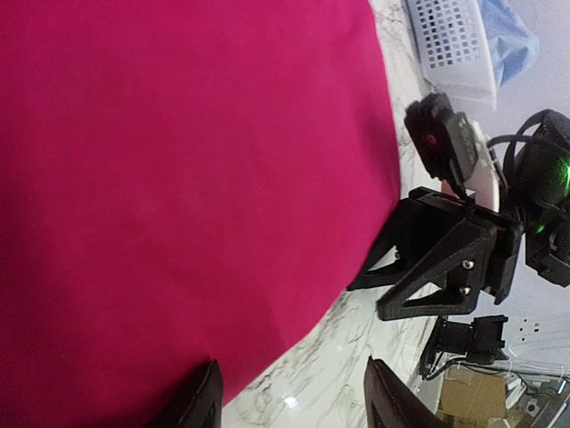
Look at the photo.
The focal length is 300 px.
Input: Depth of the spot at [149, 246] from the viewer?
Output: About 8.4 centimeters.
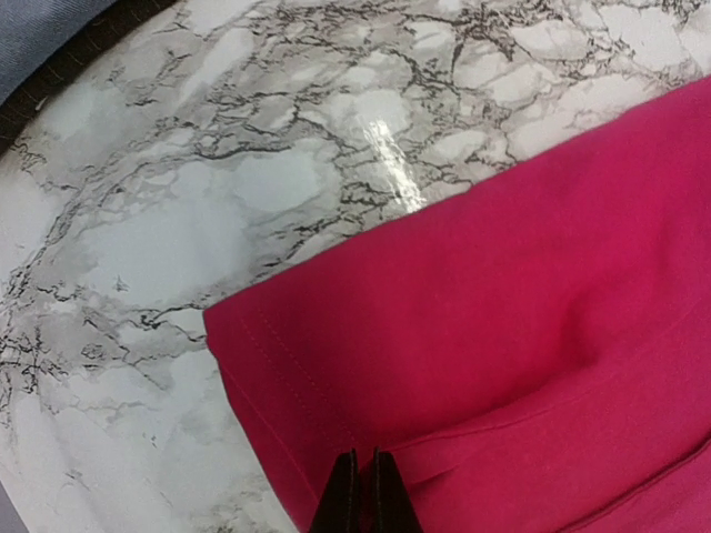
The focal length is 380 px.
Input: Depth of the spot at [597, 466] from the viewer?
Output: About 12.2 centimeters.
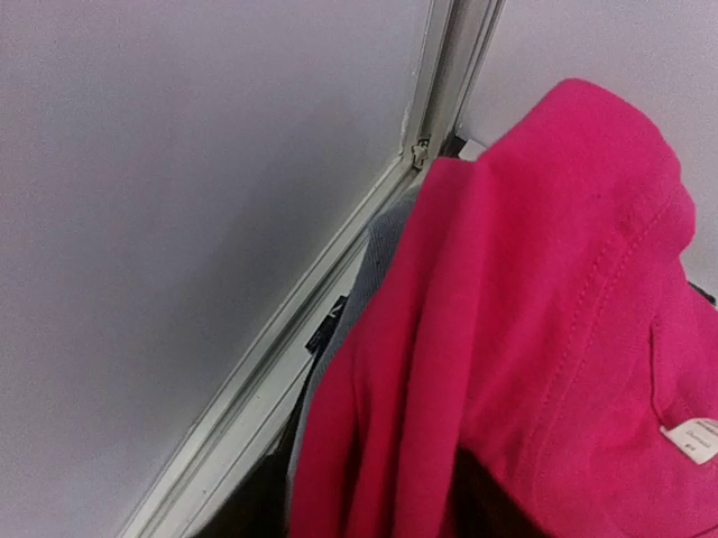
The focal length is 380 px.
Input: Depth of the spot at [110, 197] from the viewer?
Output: About 8.3 centimeters.
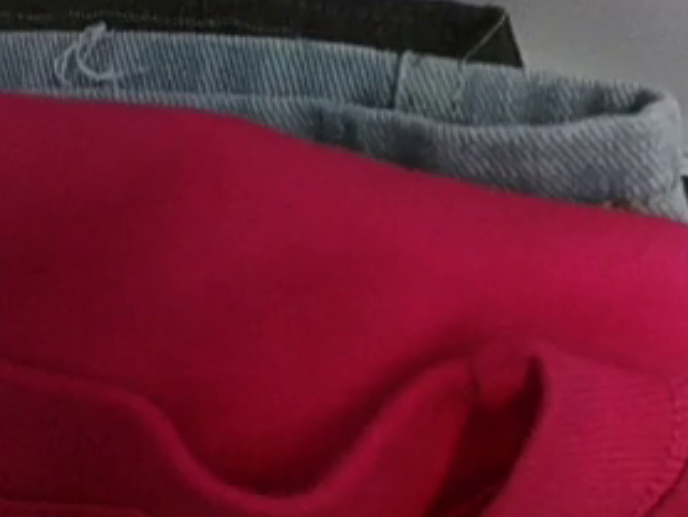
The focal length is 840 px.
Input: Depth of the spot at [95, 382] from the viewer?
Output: About 8.5 centimeters.
